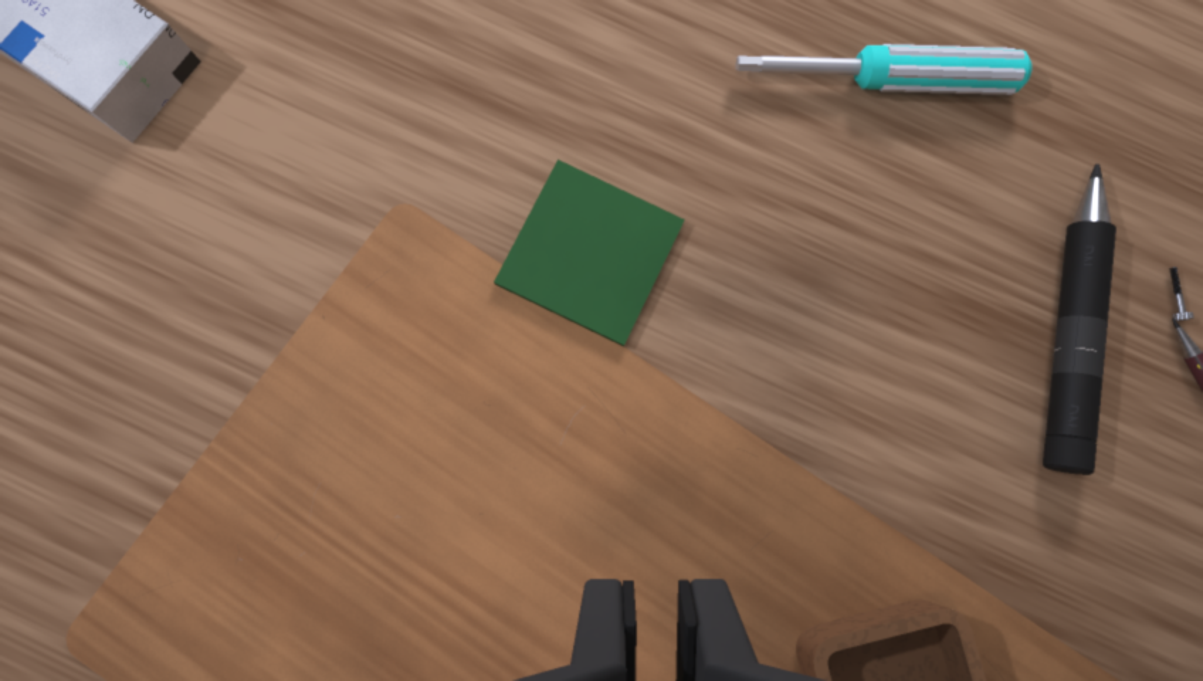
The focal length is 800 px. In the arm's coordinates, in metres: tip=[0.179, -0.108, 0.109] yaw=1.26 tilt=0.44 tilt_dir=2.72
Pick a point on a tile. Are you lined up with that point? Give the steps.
Tile: pixel (589, 253)
Spot straight below the gripper: (610, 557)
Gap right in the image: about -0.009 m
Gap up in the image: about 0.118 m
Image right, in the arm's axes = (cos(yaw), sin(yaw)) = (cos(1.26), sin(1.26)) = (0.306, 0.952)
Image up, in the arm's axes = (-sin(yaw), cos(yaw)) = (-0.952, 0.306)
Move = gap right * image right + gap up * image up = -0.009 * (0.306, 0.952) + 0.118 * (-0.952, 0.306) = (-0.115, 0.028) m
New position = tip + move = (0.179, -0.108) + (-0.115, 0.028) = (0.064, -0.080) m
Length of the move = sqrt((-0.115)^2 + 0.028^2) = 0.118 m
Lined up (within 0.02 m)? 0.118 >= 0.02, so no
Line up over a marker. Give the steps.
Marker: pixel (1081, 335)
Spot straight below the gripper: (610, 557)
Gap right in the image: about 0.184 m
Gap up in the image: about 0.084 m
Image right, in the arm's axes = (cos(yaw), sin(yaw)) = (cos(1.26), sin(1.26)) = (0.306, 0.952)
Image up, in the arm's axes = (-sin(yaw), cos(yaw)) = (-0.952, 0.306)
Move = gap right * image right + gap up * image up = 0.184 * (0.306, 0.952) + 0.084 * (-0.952, 0.306) = (-0.024, 0.201) m
New position = tip + move = (0.179, -0.108) + (-0.024, 0.201) = (0.155, 0.093) m
Length of the move = sqrt((-0.024)^2 + 0.201^2) = 0.202 m
Lined up before the move (within 0.02 m)? 0.202 >= 0.02, so no
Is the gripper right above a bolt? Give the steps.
Bolt: pixel (1179, 298)
Spot straight below the gripper: (610, 557)
Gap right in the image: about 0.235 m
Gap up in the image: about 0.102 m
Image right, in the arm's axes = (cos(yaw), sin(yaw)) = (cos(1.26), sin(1.26)) = (0.306, 0.952)
Image up, in the arm's axes = (-sin(yaw), cos(yaw)) = (-0.952, 0.306)
Move = gap right * image right + gap up * image up = 0.235 * (0.306, 0.952) + 0.102 * (-0.952, 0.306) = (-0.025, 0.255) m
New position = tip + move = (0.179, -0.108) + (-0.025, 0.255) = (0.154, 0.147) m
Length of the move = sqrt((-0.025)^2 + 0.255^2) = 0.256 m
Lined up (within 0.02 m)? 0.256 >= 0.02, so no
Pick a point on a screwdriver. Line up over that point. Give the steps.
Screwdriver: pixel (914, 68)
Spot straight below the gripper: (610, 557)
Gap right in the image: about 0.125 m
Gap up in the image: about 0.194 m
Image right, in the arm's axes = (cos(yaw), sin(yaw)) = (cos(1.26), sin(1.26)) = (0.306, 0.952)
Image up, in the arm's axes = (-sin(yaw), cos(yaw)) = (-0.952, 0.306)
Move = gap right * image right + gap up * image up = 0.125 * (0.306, 0.952) + 0.194 * (-0.952, 0.306) = (-0.146, 0.178) m
New position = tip + move = (0.179, -0.108) + (-0.146, 0.178) = (0.033, 0.070) m
Length of the move = sqrt((-0.146)^2 + 0.178^2) = 0.230 m
Lined up before the move (within 0.02 m)? 0.230 >= 0.02, so no
